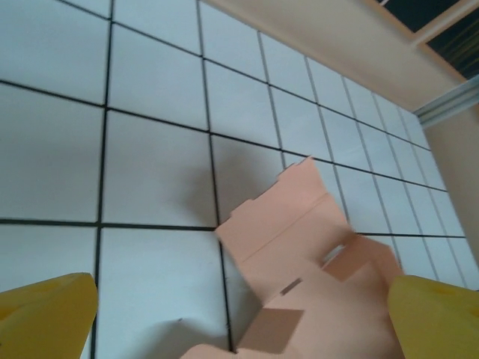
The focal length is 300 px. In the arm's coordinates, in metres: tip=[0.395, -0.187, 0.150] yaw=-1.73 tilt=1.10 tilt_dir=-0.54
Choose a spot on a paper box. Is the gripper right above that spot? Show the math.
Paper box: pixel (299, 255)
Going straight down, the gripper lands at: (116, 317)
Offset right in the image ≈ 0.127 m
Offset up in the image ≈ 0.050 m
Image right, in the arm's axes = (cos(yaw), sin(yaw)) = (cos(-1.73), sin(-1.73)) = (-0.159, -0.987)
Image up, in the arm's axes = (-sin(yaw), cos(yaw)) = (0.987, -0.159)
Move = offset right × image right + offset up × image up = 0.127 × (-0.159, -0.987) + 0.050 × (0.987, -0.159) = (0.029, -0.133) m
New position = tip + move = (0.395, -0.187) + (0.029, -0.133) = (0.424, -0.320) m
Length of the move = √(0.029² + (-0.133)²) = 0.136 m
Lined up (within 0.02 m)? 0.136 ≥ 0.02, so no
